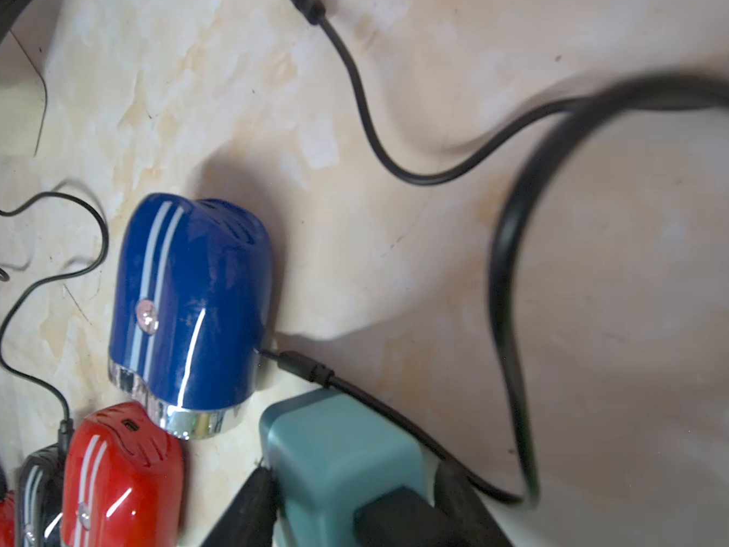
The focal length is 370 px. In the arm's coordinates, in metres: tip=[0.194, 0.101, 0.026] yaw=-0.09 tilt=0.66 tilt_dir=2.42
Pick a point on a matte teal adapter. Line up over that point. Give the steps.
Matte teal adapter: at (338, 460)
Where the gripper would land: (355, 487)
Gap right in the image ≈ 0.004 m
Gap up in the image ≈ 0.014 m
Image right, in the arm's axes = (cos(yaw), sin(yaw)) = (cos(-0.09), sin(-0.09)) = (0.996, -0.090)
Image up, in the arm's axes = (-sin(yaw), cos(yaw)) = (0.090, 0.996)
Move = gap right × image right + gap up × image up = 0.004 × (0.996, -0.090) + 0.014 × (0.090, 0.996) = (0.005, 0.014) m
Target = tip + move = (0.194, 0.101) + (0.005, 0.014) = (0.199, 0.115) m
Distance to move = √(0.005² + 0.014²) = 0.015 m
Lined up to begin with (within 0.02 m)? 0.015 < 0.02, so yes
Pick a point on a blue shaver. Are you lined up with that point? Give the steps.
Blue shaver: at (191, 304)
Where the gripper would land: (355, 487)
Gap right in the image ≈ -0.049 m
Gap up in the image ≈ 0.042 m
Image right, in the arm's axes = (cos(yaw), sin(yaw)) = (cos(-0.09), sin(-0.09)) = (0.996, -0.090)
Image up, in the arm's axes = (-sin(yaw), cos(yaw)) = (0.090, 0.996)
Move = gap right × image right + gap up × image up = -0.049 × (0.996, -0.090) + 0.042 × (0.090, 0.996) = (-0.045, 0.046) m
Target = tip + move = (0.194, 0.101) + (-0.045, 0.046) = (0.149, 0.147) m
Distance to move = √((-0.045)² + 0.046²) = 0.064 m
Lined up (within 0.02 m)? 0.064 ≥ 0.02, so no
